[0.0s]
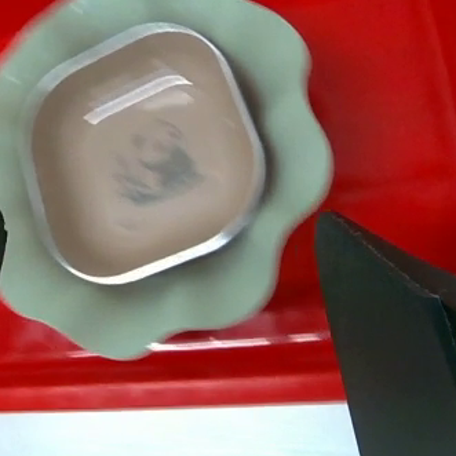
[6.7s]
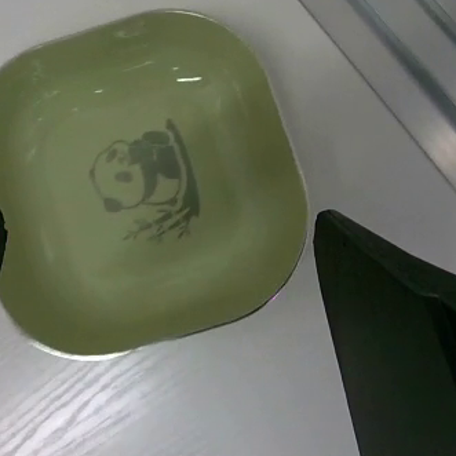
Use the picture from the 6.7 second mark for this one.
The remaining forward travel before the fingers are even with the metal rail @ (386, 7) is 17 centimeters.
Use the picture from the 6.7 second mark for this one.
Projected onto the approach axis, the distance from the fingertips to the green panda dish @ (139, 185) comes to 8 centimeters.
